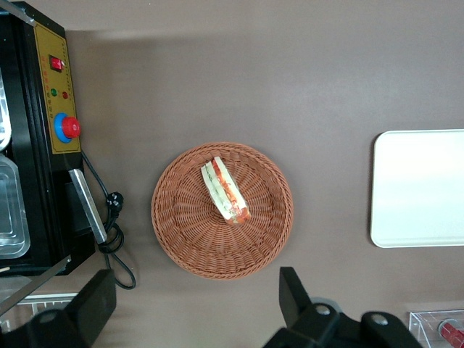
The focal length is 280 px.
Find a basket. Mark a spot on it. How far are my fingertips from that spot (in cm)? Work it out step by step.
Where the fingertips would meet: pixel (213, 267), depth: about 16.3 cm
Basket: pixel (182, 225), depth: about 62.7 cm
Forward = object depth - fingertip depth = 62.7 - 16.3 = 46.4 cm
Right of the fingertips: about -10.3 cm
Down from the fingertips: about 5.5 cm
Distance = sqrt(forward^2 + right^2 + down^2) = sqrt(46.4^2 + (-10.3)^2 + 5.5^2) = 47.8 cm
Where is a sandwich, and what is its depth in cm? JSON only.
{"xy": [225, 190], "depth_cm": 52.5}
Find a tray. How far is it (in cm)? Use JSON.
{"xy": [420, 188], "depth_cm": 62.7}
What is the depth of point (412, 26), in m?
0.583
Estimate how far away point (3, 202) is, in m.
0.486
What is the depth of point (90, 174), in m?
0.618
